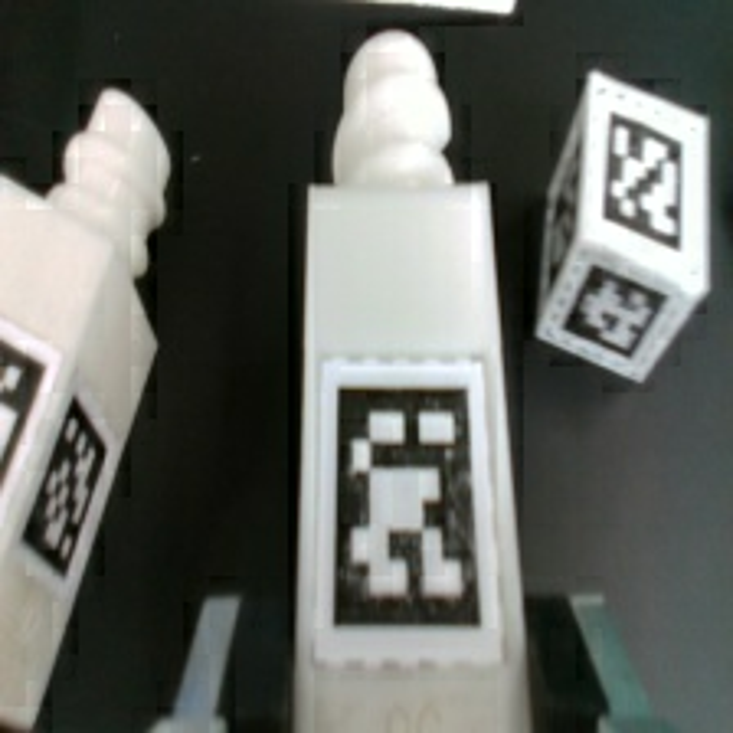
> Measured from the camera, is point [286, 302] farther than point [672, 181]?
Yes.
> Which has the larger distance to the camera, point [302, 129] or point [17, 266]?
Point [302, 129].
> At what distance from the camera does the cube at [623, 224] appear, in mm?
127 mm.
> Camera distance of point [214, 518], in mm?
135 mm.
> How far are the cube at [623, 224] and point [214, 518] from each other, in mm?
111 mm.
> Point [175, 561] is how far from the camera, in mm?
132 mm.
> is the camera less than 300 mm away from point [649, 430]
Yes.
